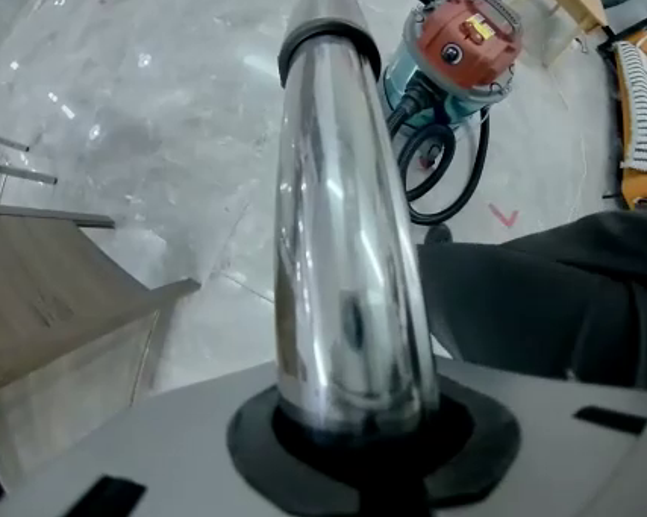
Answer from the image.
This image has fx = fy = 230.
The actual distance between the point at (455,178) and the point at (179,216) is close to 96.7 cm.
The actual distance between the point at (238,55) and the point at (182,111) is close to 28.8 cm.
The actual distance between the point at (512,59) and the point at (241,187) is close to 82.7 cm.
